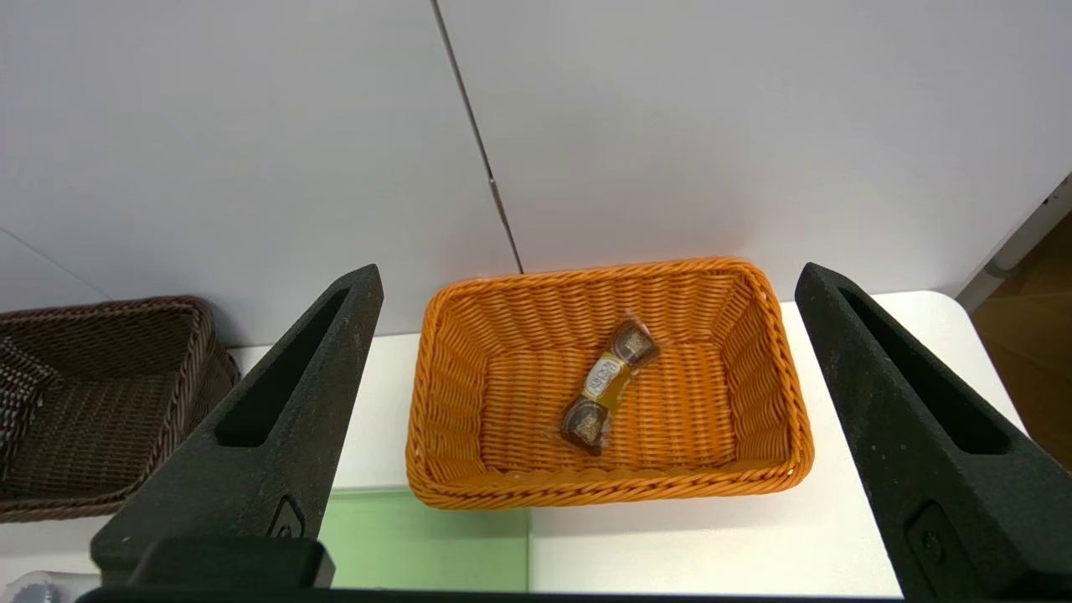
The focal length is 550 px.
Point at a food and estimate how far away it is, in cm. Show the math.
Pixel: (607, 386)
Edge pixels: (575, 446), (644, 325)
Apparent size = √((644 - 575)² + (446 - 325)²) = 139 px
Physical size ≈ 12.0 cm
Distance = focal length × physical size / apparent size = 550 × 12.0 / 139 = 47.5 cm
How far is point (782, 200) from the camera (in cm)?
41.9
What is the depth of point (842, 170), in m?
0.395
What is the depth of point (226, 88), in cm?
33.4
